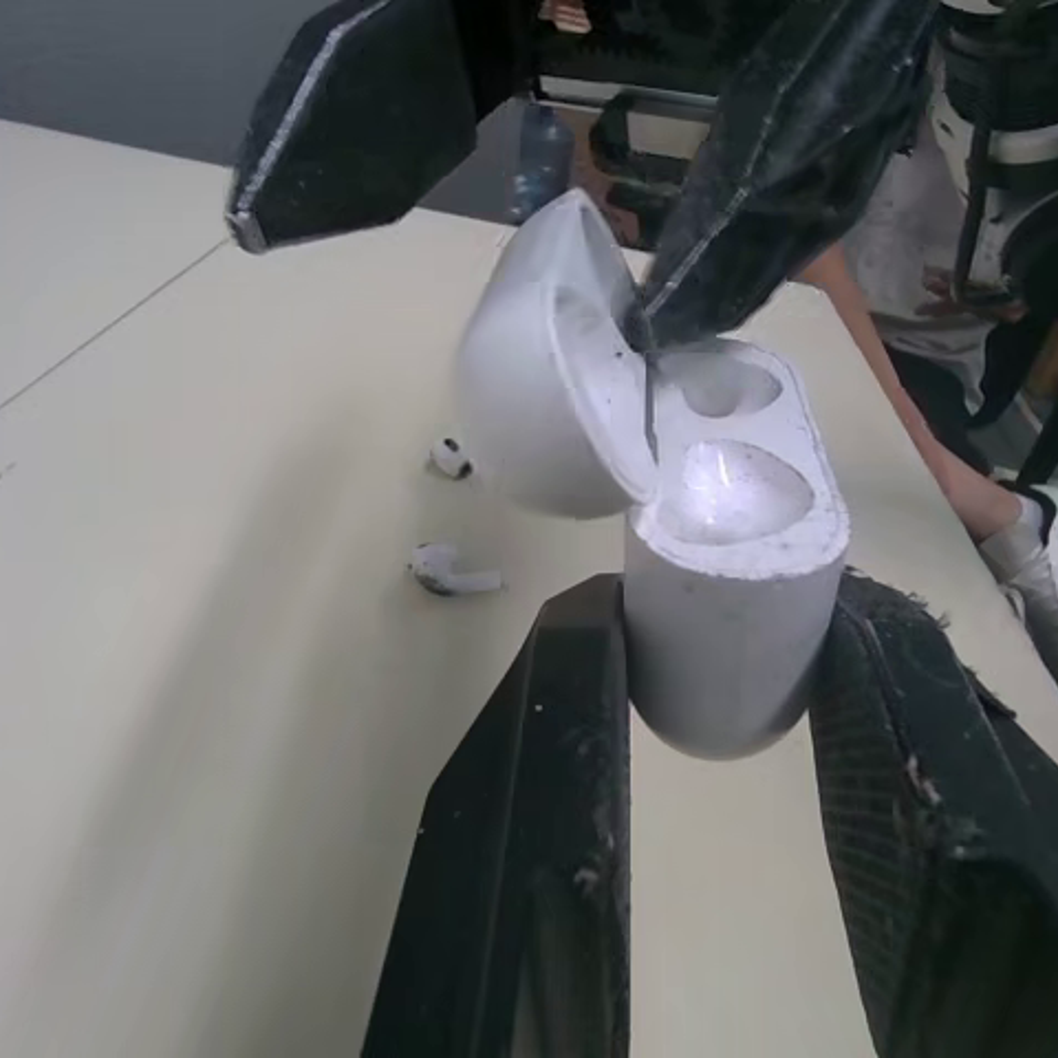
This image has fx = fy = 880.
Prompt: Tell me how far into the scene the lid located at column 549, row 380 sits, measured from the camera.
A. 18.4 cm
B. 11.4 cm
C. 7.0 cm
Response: C

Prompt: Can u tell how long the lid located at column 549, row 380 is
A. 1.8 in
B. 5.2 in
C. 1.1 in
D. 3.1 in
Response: C

